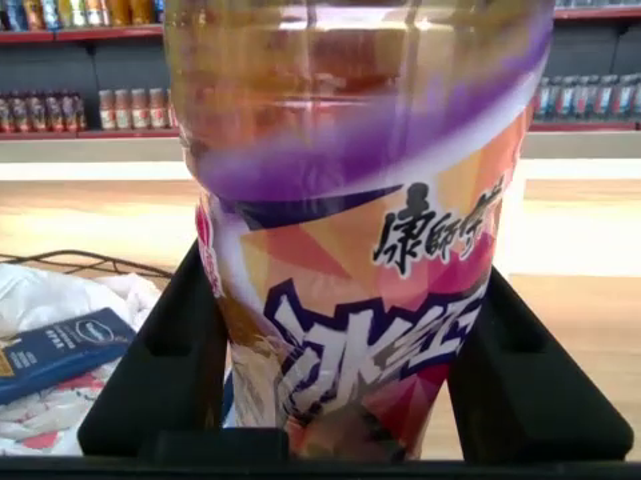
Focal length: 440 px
Q: distance between the surface at (578, 94) and the surface at (143, 404)?
1) 3245 mm
2) 1274 mm
3) 5178 mm
4) 2033 mm
4
How far back from the lens is the surface at (309, 375)?
1) 17 mm
2) 182 mm
3) 38 mm
4) 83 mm
4
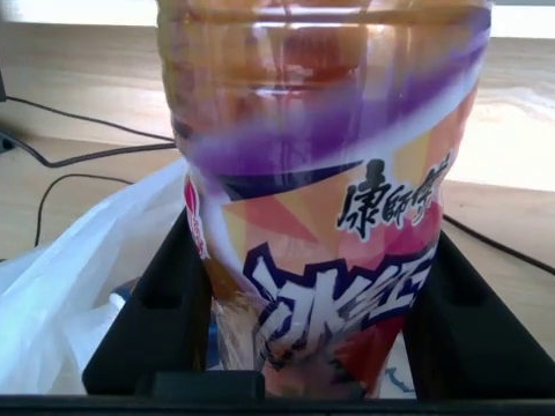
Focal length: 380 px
Q: distance between the surface at (534, 324) and the surface at (510, 46)?
1) 362 mm
2) 245 mm
2
How far back from the lens is the surface at (544, 102)?
1) 365 mm
2) 254 mm
3) 176 mm
1
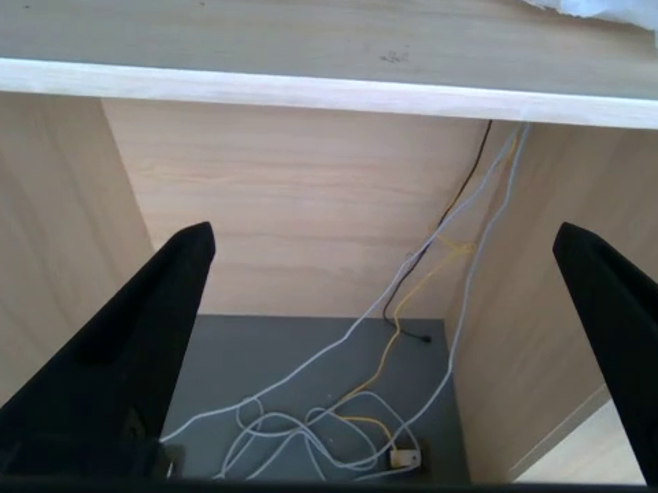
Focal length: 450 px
Q: distance between the surface at (204, 128) and the surface at (343, 400)?
1) 714 mm
2) 373 mm
1
How far back from the lens is the surface at (343, 400)?
1) 552 mm
2) 2359 mm
3) 4875 mm
4) 1141 mm
4
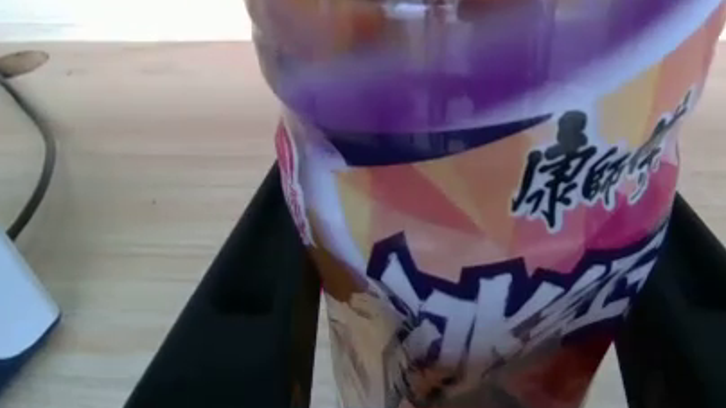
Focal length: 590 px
Q: distance between the surface at (130, 367) and the surface at (566, 216)?
1) 219 mm
2) 419 mm
3) 60 mm
4) 114 mm
1
How far back from the lens is the surface at (477, 56)?
1) 58 mm
2) 37 mm
3) 15 mm
4) 24 mm
1
